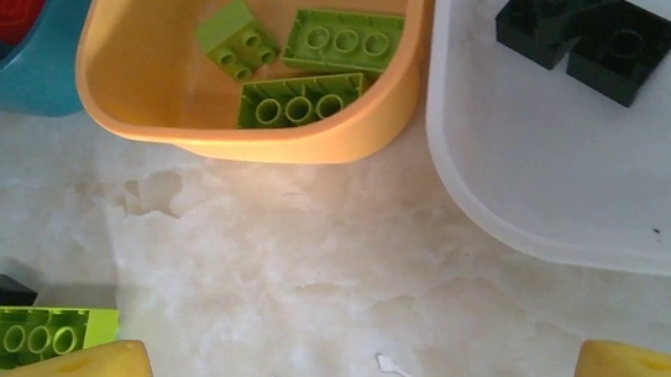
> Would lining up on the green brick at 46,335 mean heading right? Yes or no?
no
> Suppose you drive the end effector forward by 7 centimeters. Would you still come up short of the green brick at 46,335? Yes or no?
yes
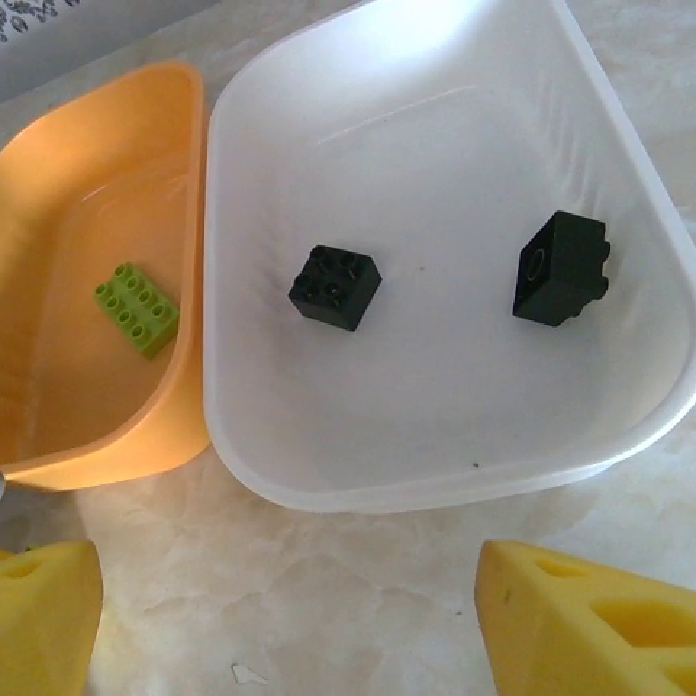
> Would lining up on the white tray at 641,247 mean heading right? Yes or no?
yes
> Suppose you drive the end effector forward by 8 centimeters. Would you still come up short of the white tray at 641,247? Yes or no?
yes
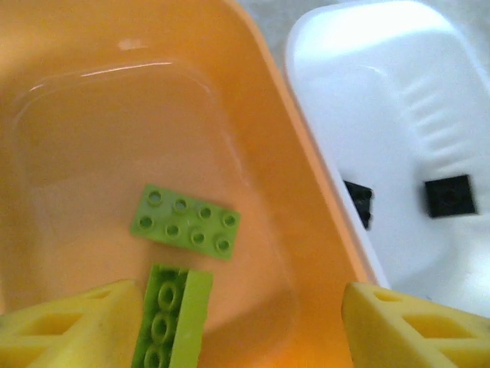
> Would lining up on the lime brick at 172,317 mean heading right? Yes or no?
no
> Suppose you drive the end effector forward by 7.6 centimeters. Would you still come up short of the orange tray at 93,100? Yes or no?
yes
